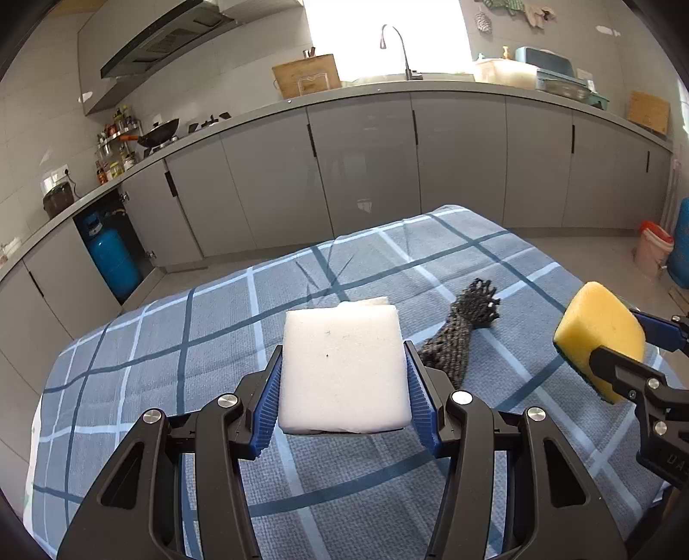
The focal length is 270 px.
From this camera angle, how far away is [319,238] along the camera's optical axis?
51.22 inches

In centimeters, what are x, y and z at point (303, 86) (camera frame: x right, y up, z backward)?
(-20.8, 108.8, -117.4)

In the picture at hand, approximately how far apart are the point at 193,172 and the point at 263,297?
1172mm

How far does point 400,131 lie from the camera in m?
0.94

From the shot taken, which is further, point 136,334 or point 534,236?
point 534,236

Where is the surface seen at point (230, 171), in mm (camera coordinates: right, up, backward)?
(-524, 528, -1107)

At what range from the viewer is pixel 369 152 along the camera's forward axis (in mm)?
1009

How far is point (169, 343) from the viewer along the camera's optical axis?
292 millimetres

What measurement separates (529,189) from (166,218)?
6.383 ft

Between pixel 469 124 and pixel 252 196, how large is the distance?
103.5cm

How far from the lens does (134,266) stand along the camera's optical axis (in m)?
1.41

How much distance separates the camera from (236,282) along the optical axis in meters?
0.37

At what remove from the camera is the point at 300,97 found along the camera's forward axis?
2.873 ft

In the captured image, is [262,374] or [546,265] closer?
[262,374]

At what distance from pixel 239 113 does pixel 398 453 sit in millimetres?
1868

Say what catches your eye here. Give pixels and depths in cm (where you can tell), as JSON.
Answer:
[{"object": "small orange-rimmed bucket", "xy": [653, 250]}, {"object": "blue gas cylinder", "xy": [110, 259]}, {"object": "white foam block", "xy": [342, 366], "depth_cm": 10.5}, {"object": "black mesh net", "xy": [461, 336]}, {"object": "blue checked tablecloth", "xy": [172, 388], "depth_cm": 23.5}]

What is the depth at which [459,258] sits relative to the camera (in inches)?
12.90

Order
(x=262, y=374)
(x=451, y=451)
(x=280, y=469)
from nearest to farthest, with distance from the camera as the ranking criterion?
(x=451, y=451)
(x=262, y=374)
(x=280, y=469)
